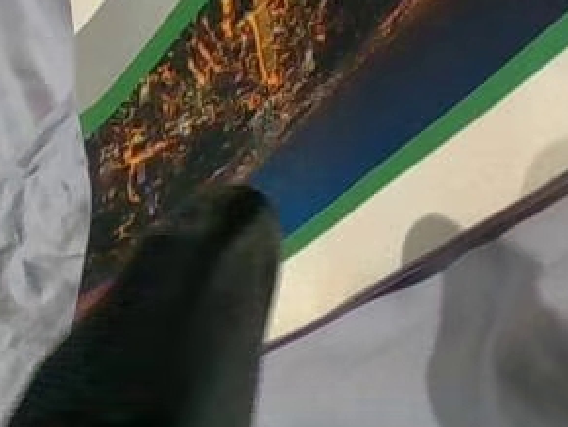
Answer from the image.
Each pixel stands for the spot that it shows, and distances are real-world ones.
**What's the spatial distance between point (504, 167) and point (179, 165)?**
12.0 cm.

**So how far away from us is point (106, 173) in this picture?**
26.8 cm.

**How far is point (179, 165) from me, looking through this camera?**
22.9 cm.

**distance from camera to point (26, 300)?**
28.6 cm.

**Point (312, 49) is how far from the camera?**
17.5 cm.

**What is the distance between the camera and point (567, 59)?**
11.4 cm.

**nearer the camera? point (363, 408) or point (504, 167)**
Point (504, 167).

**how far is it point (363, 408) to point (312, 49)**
7.8 cm.

